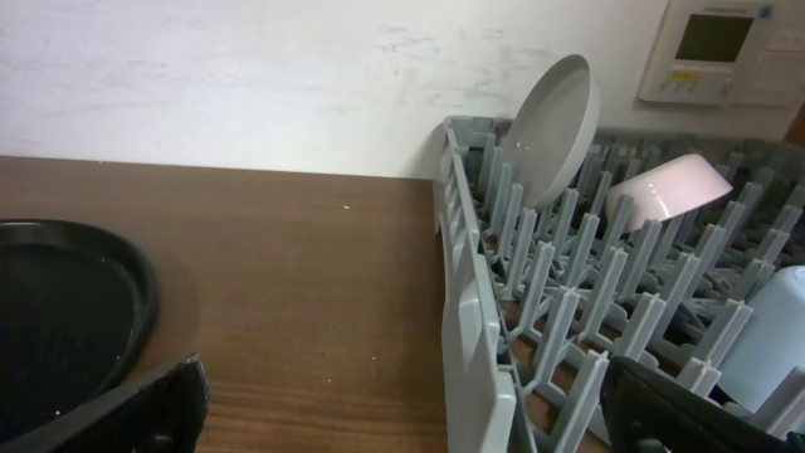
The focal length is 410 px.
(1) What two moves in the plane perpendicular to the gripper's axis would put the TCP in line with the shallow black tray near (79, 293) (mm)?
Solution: Left 282mm, down 131mm.
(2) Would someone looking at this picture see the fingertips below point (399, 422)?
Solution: No.
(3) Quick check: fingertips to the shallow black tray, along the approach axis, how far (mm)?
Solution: 224mm.
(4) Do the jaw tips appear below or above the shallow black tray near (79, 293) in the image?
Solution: Below.
